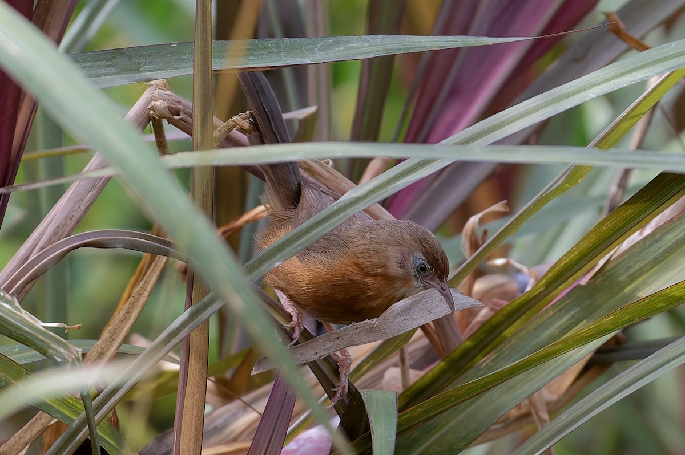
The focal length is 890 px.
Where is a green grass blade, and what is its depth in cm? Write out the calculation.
Location: (256, 55)
Edge pixels: (75, 62), (534, 38)
Span in the image = sqrt((534 - 75)^2 + (62 - 38)^2) = 460 px
True span ≈ 11.8 cm
Distance from the camera = focal length * true span / span in the image = 890 * 11.8 / 460 = 22.8 cm
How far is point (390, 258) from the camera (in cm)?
33.8
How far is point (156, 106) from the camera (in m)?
0.265
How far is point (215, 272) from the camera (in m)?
0.156
